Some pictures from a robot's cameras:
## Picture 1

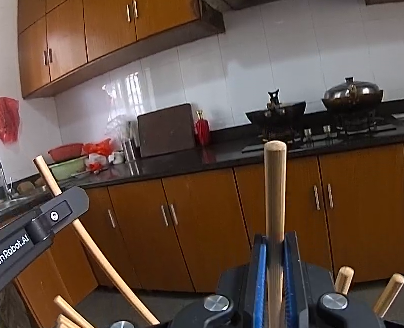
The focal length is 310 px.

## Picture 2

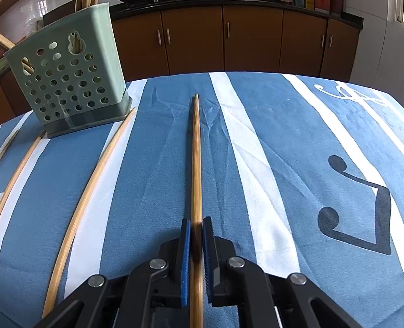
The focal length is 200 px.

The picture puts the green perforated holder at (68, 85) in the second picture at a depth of 17 cm.
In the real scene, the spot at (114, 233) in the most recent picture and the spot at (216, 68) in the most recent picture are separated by 135 cm, point to point.
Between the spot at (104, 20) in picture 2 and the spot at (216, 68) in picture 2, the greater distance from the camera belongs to the spot at (216, 68) in picture 2.
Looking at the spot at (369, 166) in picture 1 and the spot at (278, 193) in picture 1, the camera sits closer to the spot at (278, 193) in picture 1.
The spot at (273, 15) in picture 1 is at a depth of 167 cm.
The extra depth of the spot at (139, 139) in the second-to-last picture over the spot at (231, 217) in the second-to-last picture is 68 cm.
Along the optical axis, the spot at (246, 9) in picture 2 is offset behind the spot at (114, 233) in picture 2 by 83 cm.
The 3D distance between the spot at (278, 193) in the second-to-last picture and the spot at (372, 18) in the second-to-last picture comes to 184 cm.
